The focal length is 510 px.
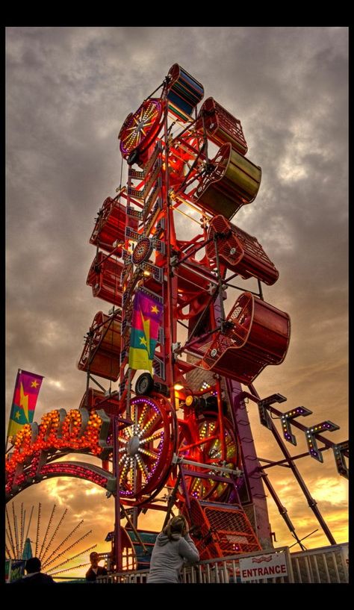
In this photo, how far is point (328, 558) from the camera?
878cm

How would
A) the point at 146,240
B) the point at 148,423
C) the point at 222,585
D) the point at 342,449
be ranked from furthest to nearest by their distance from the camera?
the point at 146,240 → the point at 148,423 → the point at 342,449 → the point at 222,585

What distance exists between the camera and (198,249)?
23.5 m

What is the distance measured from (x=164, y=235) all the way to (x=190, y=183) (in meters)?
3.16

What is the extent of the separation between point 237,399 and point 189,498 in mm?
5067

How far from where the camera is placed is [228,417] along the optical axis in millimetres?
21172

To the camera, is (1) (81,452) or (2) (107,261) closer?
(1) (81,452)

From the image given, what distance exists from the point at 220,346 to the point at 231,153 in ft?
34.2

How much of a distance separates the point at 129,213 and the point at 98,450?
14.7 metres

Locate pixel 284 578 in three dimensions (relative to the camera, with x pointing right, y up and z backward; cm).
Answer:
(177, -448, -830)

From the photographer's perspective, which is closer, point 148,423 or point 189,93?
point 148,423

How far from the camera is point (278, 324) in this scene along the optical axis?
65.2ft

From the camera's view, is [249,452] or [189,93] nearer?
[249,452]

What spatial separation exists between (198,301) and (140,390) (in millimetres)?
7584

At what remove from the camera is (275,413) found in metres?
19.2

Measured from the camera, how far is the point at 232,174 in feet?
79.7

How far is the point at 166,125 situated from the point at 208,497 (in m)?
19.5

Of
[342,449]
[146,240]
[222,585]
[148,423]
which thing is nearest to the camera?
[222,585]

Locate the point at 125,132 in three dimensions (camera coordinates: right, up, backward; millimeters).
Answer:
(-3320, 11196, -32906)

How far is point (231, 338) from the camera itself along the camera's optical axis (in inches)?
769

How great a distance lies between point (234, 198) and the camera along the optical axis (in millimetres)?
25062

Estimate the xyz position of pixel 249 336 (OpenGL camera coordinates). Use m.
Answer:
(2.72, -1.17, -18.91)

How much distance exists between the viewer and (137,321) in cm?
1936
